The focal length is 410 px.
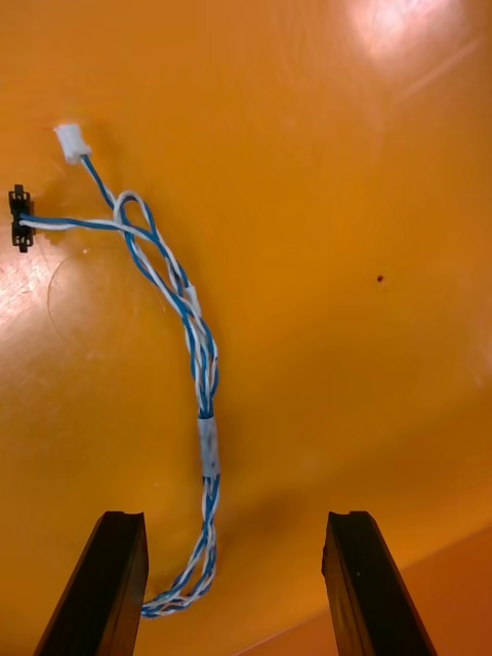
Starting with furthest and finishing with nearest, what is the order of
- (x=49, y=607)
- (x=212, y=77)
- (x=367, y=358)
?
(x=49, y=607) → (x=367, y=358) → (x=212, y=77)

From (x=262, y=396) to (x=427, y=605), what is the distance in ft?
0.290

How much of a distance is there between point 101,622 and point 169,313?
7.0 centimetres

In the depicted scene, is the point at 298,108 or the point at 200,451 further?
the point at 200,451

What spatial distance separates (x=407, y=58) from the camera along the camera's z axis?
0.097 meters

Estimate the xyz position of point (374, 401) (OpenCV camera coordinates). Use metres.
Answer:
(0.041, 0.022, 0.121)

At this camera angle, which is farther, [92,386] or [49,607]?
[49,607]

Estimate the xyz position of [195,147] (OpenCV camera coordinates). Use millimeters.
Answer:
(-11, -45, 101)

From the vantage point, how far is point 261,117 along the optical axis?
100mm

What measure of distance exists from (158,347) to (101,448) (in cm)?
3.8

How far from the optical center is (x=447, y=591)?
0.129 meters

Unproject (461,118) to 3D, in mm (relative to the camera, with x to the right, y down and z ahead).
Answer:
(56, -53, 100)

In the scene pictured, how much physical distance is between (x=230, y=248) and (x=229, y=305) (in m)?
0.016

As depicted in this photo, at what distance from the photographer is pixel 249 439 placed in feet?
0.407

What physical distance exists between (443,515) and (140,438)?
0.102 metres

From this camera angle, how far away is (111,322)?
0.373ft

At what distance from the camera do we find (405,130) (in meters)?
0.101

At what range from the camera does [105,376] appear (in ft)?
0.387

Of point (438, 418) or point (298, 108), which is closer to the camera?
point (298, 108)

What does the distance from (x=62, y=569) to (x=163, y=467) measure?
0.056 meters

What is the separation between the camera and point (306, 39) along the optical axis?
95mm

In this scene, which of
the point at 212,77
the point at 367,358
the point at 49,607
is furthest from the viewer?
the point at 49,607

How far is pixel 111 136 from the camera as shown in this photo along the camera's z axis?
10.0 centimetres
